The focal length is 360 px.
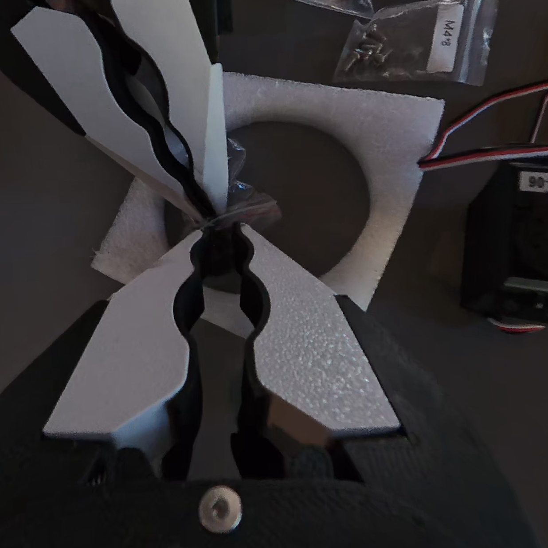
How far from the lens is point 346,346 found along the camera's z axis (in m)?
0.09

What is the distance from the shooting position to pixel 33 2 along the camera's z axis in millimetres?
108

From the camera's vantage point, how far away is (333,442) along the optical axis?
0.217 feet

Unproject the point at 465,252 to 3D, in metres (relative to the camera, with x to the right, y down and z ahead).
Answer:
(0.069, -0.009, 0.144)

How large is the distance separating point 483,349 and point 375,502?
100 mm

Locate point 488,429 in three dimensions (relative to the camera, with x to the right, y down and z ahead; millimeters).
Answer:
(68, 51, 130)

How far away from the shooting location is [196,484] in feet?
0.17

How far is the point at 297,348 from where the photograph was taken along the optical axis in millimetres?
83

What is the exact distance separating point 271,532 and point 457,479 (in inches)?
1.27

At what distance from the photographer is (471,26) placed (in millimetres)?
162

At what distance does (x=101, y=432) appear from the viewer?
61 millimetres

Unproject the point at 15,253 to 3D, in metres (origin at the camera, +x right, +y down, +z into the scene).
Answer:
(-0.145, -0.011, 0.180)

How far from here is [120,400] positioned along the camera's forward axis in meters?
0.07

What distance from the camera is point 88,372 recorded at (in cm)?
7.1
